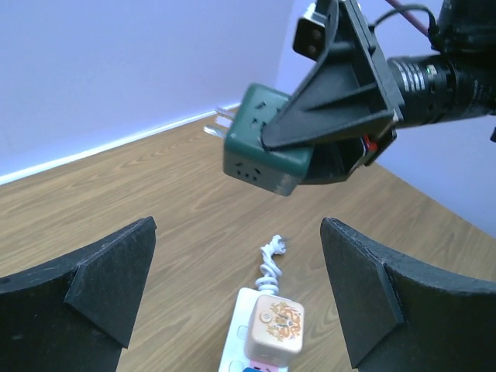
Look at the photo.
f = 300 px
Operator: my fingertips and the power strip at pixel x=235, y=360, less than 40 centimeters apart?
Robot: Yes
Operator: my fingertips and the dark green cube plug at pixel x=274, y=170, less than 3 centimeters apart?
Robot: No
